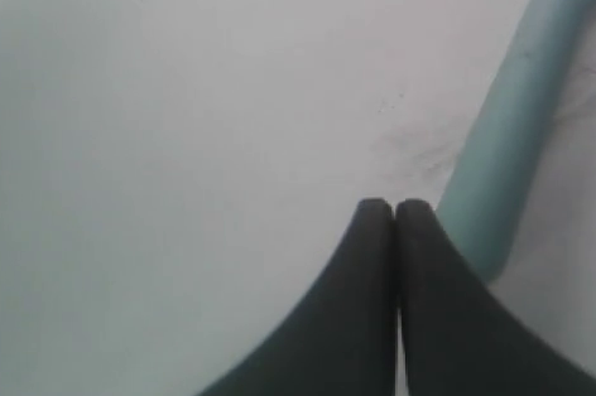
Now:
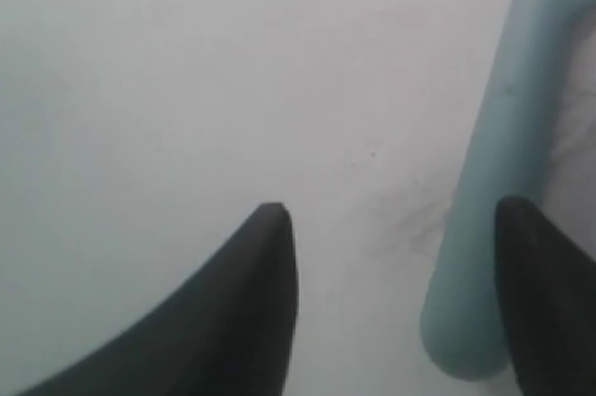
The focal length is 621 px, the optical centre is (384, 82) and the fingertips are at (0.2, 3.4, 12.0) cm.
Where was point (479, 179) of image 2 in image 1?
[492, 124]
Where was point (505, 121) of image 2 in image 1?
[521, 79]
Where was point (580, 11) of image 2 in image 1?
out of view
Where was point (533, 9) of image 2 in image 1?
out of view
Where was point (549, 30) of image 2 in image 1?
[568, 9]
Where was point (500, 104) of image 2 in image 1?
[519, 64]
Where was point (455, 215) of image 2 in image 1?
[465, 154]
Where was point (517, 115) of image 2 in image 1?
[531, 75]
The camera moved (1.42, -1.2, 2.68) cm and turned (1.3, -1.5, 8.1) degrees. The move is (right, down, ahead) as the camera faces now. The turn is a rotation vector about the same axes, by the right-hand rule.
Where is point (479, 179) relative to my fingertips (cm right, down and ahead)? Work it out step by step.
Match in image 1: (492, 124)
Lens distortion: small
With the camera's turn undone = (492, 124) rotated by (-1.3, 1.5, -8.1) degrees = (515, 121)
Shift in y = 121 − 179 = -58 px
Pixels from centre = 121 − 82 = 39 px
Depth = (focal length × move down − pixels from centre × move ahead) ÷ shift = (621 × (-1.2) − 39 × 2.68) ÷ (-58) = (-745.2 − 104.52) ÷ (-58) = -849.72 ÷ (-58) = 14.7 cm
Right of the camera = (x − centre x) × depth ÷ focal length = (479 − 384) × 14.7 ÷ 621 = 2.2 cm
Down from the camera = (y − centre y) × depth ÷ focal length = (179 − 82) × 14.7 ÷ 621 = 2.3 cm
From the fingertips = (right, down, depth) − fingertips = (2.2, 2.3, 14.7) − (0.2, 3.4, 12.0) = (2.0, -1.1, 2.7) cm
Between the fingers? no
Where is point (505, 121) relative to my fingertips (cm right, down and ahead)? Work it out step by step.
Match in image 1: (521, 79)
Lens distortion: small
With the camera's turn undone = (521, 79) rotated by (-1.3, 1.5, -8.1) degrees = (537, 73)
Shift in y = 73 − 121 = -48 px
Pixels from centre = 73 − 82 = -9 px
Depth = (focal length × move down − pixels from centre × move ahead) ÷ shift = (621 × (-1.2) − (-9) × 2.68) ÷ (-48) = (-745.2 − (-24.12)) ÷ (-48) = -721.08 ÷ (-48) = 15.0 cm
Right of the camera = (x − centre x) × depth ÷ focal length = (505 − 384) × 15.0 ÷ 621 = 2.9 cm
Down from the camera = (y − centre y) × depth ÷ focal length = (121 − 82) × 15.0 ÷ 621 = 0.9 cm
From the fingertips = (right, down, depth) − fingertips = (2.9, 0.9, 15.0) − (0.2, 3.4, 12.0) = (2.7, -2.5, 3.0) cm
Between the fingers? no
